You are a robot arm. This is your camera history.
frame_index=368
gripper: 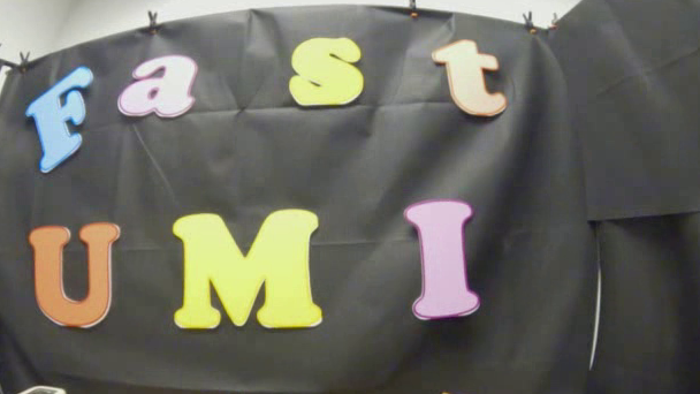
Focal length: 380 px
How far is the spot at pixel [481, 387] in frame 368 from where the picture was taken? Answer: 741 millimeters
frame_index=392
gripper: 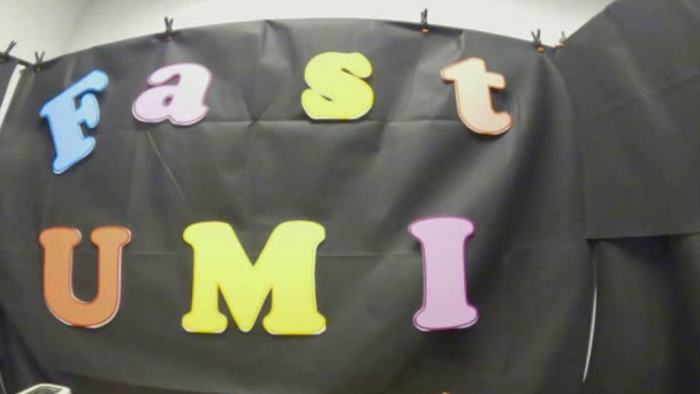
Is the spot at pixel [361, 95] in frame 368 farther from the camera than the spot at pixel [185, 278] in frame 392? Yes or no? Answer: yes
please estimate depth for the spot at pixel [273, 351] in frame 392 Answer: 762 millimeters
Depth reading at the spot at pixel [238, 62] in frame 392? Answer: 970 millimeters
